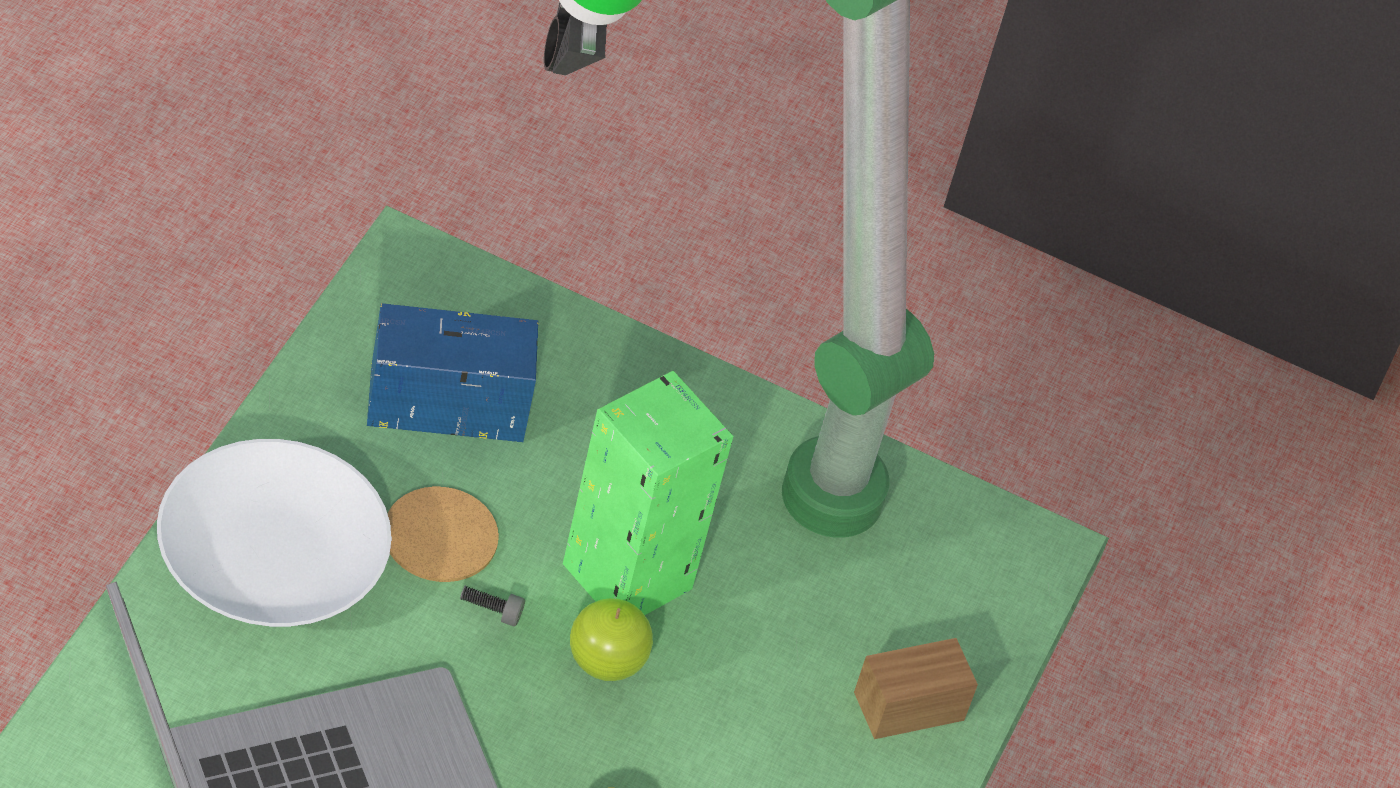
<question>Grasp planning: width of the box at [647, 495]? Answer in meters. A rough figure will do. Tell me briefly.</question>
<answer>I'd estimate 0.1 m.</answer>
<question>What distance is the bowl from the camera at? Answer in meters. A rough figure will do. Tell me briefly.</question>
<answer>3.0 m.</answer>
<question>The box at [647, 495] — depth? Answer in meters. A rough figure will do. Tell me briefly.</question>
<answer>The camera is 2.8 m from the box at [647, 495].</answer>
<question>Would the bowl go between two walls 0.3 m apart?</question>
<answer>yes</answer>
